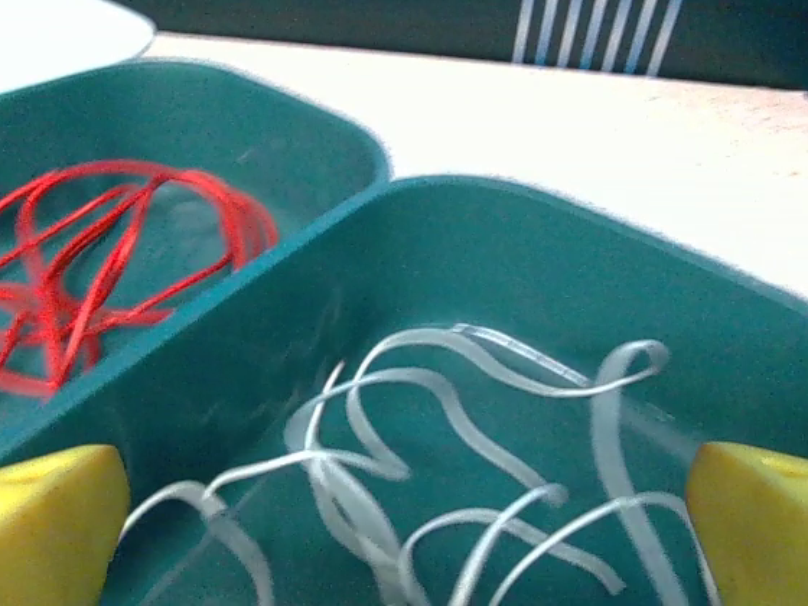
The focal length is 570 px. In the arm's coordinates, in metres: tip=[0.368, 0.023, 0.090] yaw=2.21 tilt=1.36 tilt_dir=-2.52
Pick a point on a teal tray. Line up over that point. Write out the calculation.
Teal tray: pixel (195, 400)
Where the gripper would land: below the picture
Error right in the picture ≈ -0.050 m
Error up in the picture ≈ 0.040 m
Picture right, in the arm's axes = (cos(yaw), sin(yaw)) = (cos(2.21), sin(2.21)) = (-0.597, 0.803)
Picture up, in the arm's axes = (-sin(yaw), cos(yaw)) = (-0.803, -0.597)
Move = error right * picture right + error up * picture up = -0.050 * (-0.597, 0.803) + 0.040 * (-0.803, -0.597) = (-0.002, -0.064) m
Target = tip + move = (0.368, 0.023) + (-0.002, -0.064) = (0.366, -0.041) m
Length of the move = sqrt((-0.002)^2 + (-0.064)^2) = 0.064 m
Lined up to begin with (within 0.02 m)? 0.064 >= 0.02, so no
